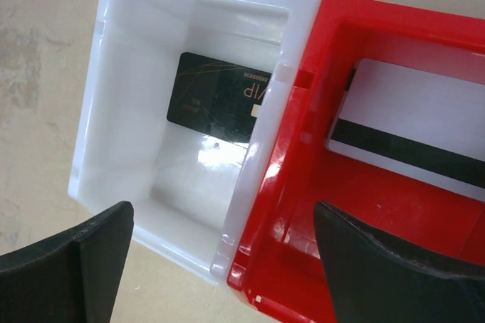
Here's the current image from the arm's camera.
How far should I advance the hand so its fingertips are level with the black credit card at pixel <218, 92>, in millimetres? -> Only counting the approach direction, the black credit card at pixel <218, 92> is forward of the fingertip plane by 112mm.
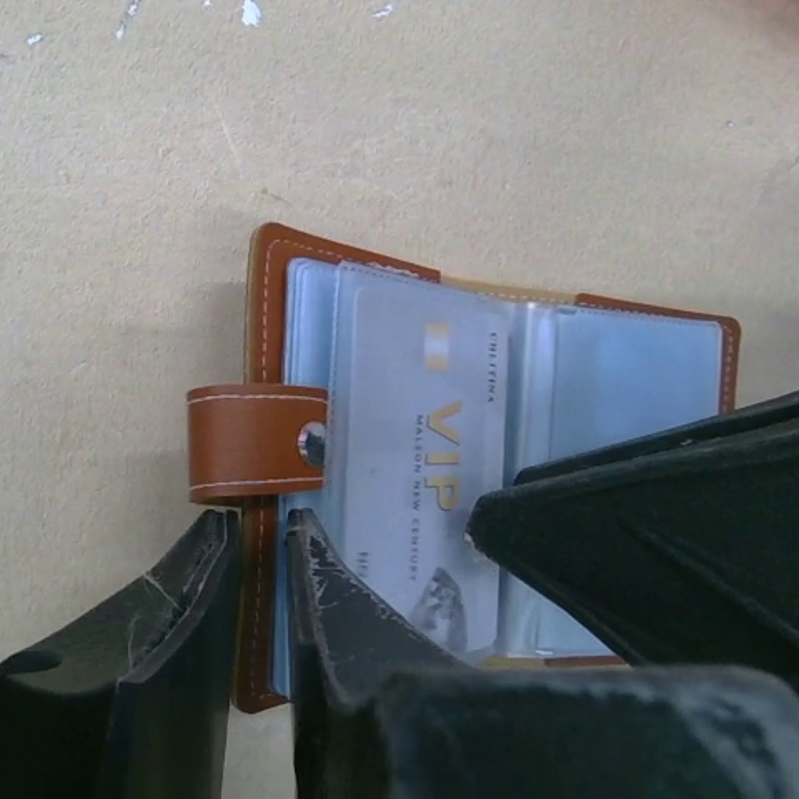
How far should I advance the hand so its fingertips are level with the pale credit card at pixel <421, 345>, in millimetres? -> Only counting the approach direction, the pale credit card at pixel <421, 345> is forward of the fingertip plane by 42mm.
